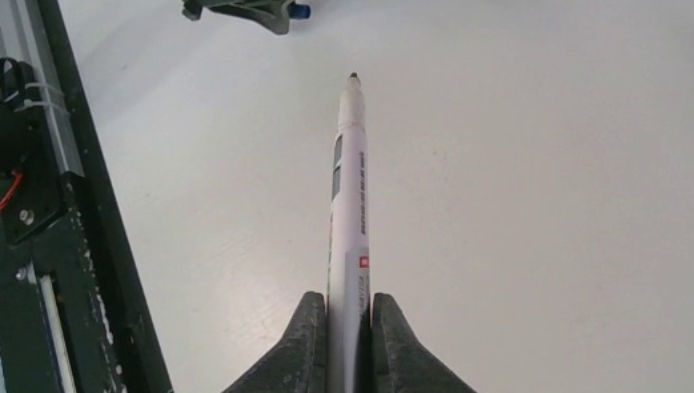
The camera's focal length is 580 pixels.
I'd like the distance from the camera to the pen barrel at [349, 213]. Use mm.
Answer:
150 mm
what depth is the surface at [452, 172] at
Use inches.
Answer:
15.7 in
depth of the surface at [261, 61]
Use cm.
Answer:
50.1 cm
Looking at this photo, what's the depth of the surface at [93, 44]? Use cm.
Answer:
60.0 cm
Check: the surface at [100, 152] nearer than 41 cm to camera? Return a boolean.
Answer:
False
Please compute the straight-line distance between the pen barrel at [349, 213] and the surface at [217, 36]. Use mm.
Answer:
426 mm
